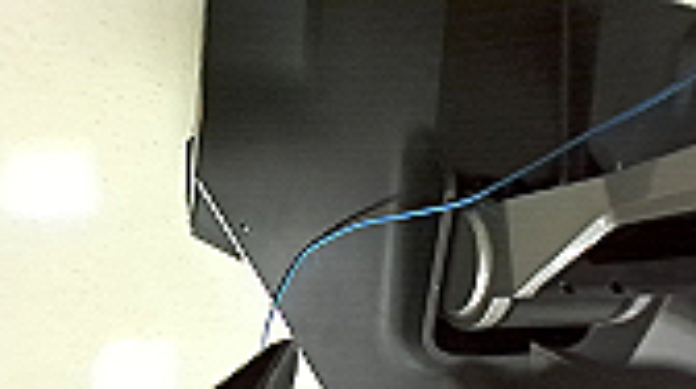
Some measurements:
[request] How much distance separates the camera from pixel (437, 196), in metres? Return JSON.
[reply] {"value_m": 0.352}
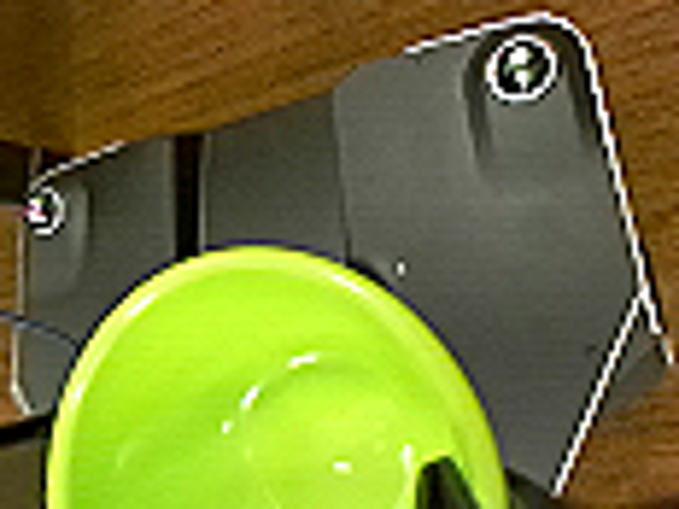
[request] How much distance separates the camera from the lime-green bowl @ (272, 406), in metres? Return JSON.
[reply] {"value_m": 0.168}
